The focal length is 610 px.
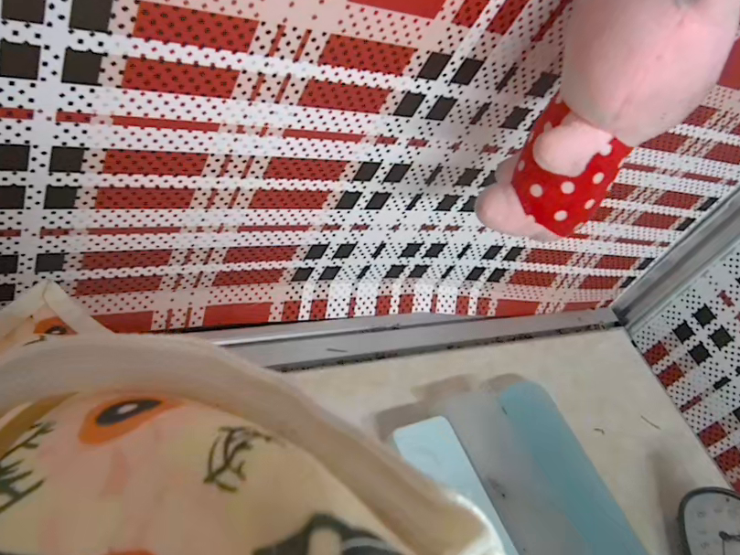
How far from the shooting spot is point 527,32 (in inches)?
17.10

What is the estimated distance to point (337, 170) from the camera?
47.9 centimetres

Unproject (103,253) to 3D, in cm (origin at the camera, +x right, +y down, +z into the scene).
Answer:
(-20.1, -1.7, 44.5)

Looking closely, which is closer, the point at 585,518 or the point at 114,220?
the point at 114,220

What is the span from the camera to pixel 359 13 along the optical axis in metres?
0.36

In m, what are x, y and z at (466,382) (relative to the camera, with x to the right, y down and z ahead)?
(0.095, 0.099, 0.651)

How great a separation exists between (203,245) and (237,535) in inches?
15.72

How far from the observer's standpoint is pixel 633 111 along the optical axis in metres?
0.36

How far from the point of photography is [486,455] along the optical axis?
0.57m

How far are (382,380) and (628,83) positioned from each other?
340mm

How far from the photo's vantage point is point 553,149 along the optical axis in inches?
15.00

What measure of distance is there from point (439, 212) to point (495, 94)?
0.455 feet

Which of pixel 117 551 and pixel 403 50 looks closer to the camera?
pixel 117 551

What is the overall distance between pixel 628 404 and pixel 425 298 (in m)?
0.26

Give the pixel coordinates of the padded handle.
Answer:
(183, 372)

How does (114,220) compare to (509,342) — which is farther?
(509,342)

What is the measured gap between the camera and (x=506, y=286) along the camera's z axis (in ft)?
2.44

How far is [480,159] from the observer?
1.782 ft
